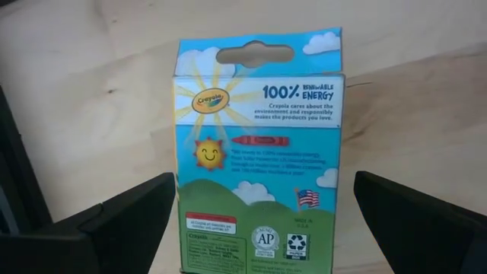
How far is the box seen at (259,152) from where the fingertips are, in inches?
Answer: about 0.8 inches
